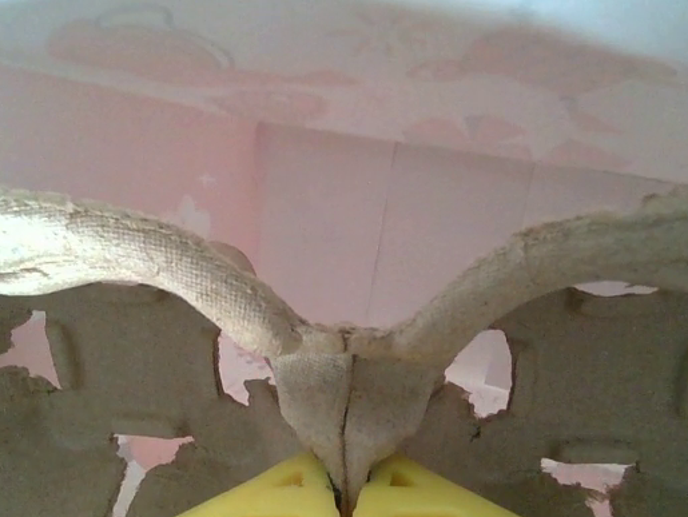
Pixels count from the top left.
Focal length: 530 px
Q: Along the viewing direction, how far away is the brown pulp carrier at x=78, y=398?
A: Around 115 mm.
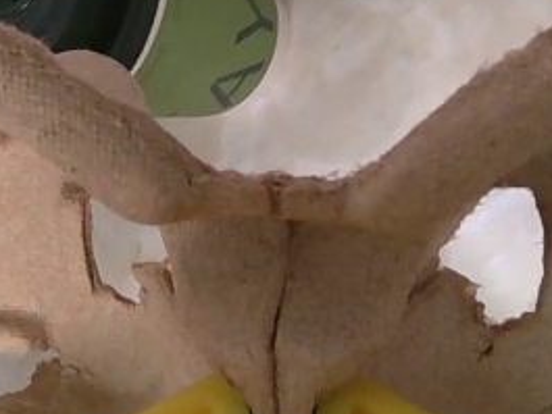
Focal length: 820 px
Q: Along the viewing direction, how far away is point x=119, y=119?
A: Around 72 mm.
